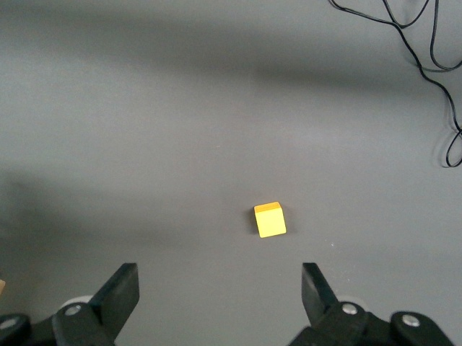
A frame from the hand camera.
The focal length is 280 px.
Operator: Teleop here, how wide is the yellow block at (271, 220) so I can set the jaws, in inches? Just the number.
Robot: 2.1
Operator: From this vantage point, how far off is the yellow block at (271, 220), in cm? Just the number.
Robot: 51.8
